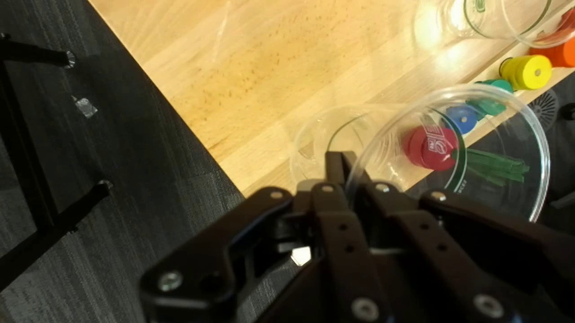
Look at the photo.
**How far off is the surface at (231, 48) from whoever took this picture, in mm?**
348 millimeters.

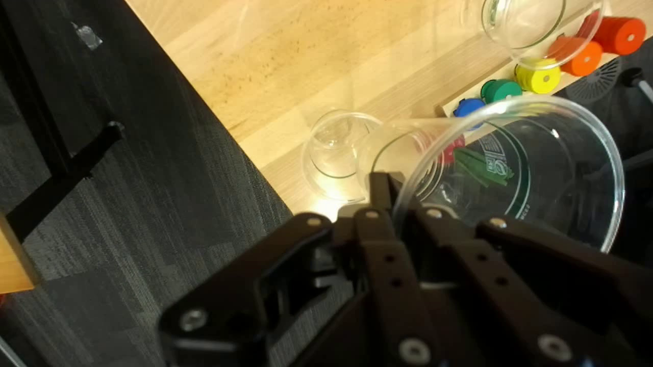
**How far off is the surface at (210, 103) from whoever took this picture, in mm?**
423 millimeters.

